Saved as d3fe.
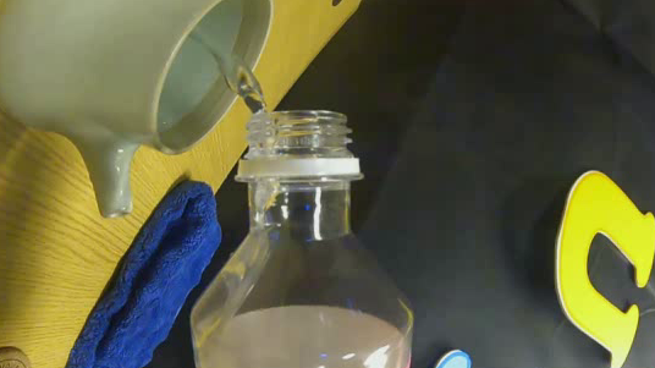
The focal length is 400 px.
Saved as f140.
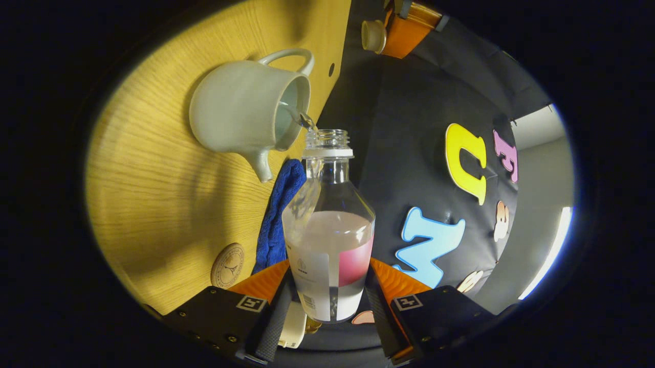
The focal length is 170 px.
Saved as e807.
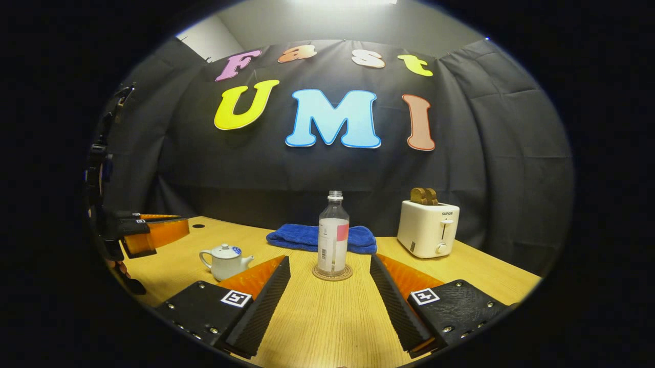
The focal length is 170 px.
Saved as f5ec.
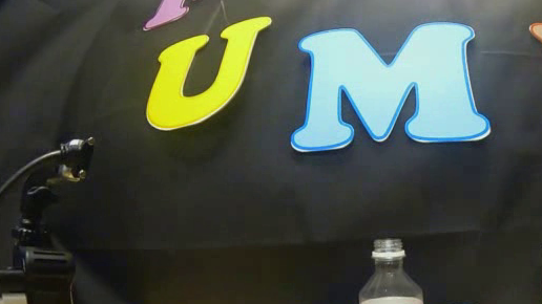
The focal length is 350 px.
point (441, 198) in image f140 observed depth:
0.435 m
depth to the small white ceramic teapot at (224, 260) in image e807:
0.196 m
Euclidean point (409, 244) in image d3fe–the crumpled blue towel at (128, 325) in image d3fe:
0.322 m
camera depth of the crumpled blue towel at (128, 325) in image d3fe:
0.257 m
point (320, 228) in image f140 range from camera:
0.082 m
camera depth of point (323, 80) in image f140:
0.350 m
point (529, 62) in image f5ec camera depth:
0.485 m
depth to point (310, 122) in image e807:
0.553 m
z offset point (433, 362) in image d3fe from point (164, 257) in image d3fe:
0.123 m
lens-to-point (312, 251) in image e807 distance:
0.403 m
